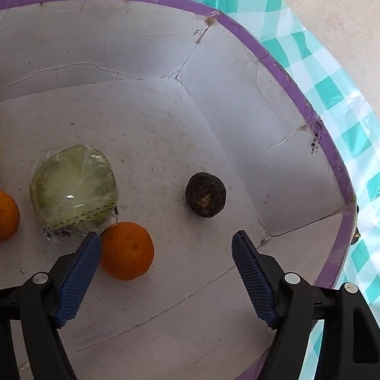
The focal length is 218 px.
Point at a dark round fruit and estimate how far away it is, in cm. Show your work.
Pixel: (205, 195)
Endpoints: (186, 185), (224, 204)
Size in pixels = sqrt((224 - 186)**2 + (204 - 185)**2) = 42 px
Physical size ~ 3.9 cm
Depth = focal length * physical size / size in pixels = 218 * 3.9 / 42 = 20.2 cm
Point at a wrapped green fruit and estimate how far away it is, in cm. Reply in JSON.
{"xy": [74, 189], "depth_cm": 13.1}
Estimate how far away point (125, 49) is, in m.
0.200
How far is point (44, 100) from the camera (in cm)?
18.8
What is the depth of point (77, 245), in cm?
15.1
